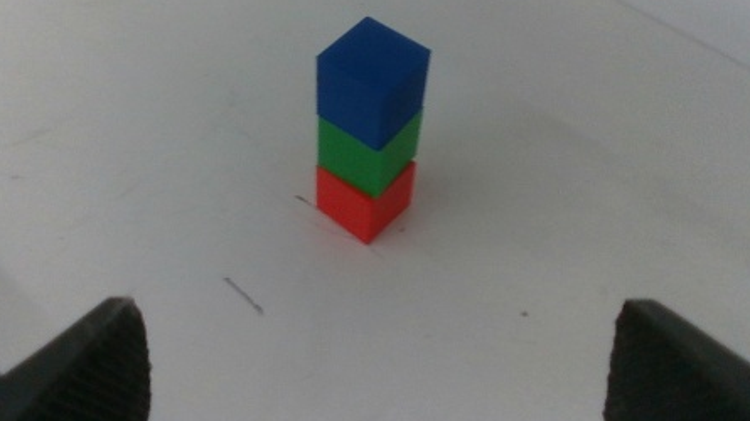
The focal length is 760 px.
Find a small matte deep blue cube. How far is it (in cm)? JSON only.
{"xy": [373, 63], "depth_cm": 45.0}
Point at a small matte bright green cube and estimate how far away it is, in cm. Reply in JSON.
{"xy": [366, 165], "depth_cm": 49.1}
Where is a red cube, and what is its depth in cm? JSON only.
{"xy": [363, 213], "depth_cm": 52.4}
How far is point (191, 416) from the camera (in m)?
0.460
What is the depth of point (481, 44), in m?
0.686
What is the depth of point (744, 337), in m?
0.503
